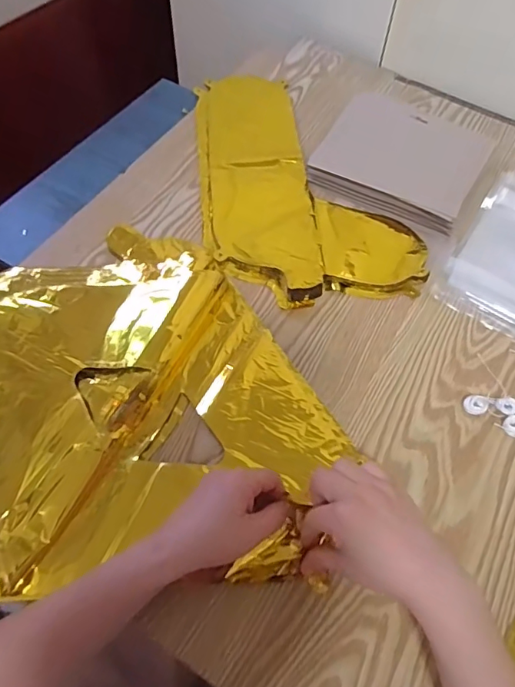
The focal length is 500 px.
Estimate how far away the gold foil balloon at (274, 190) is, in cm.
63.4
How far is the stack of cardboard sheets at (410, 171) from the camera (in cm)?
64.3
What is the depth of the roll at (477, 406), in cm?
48.7
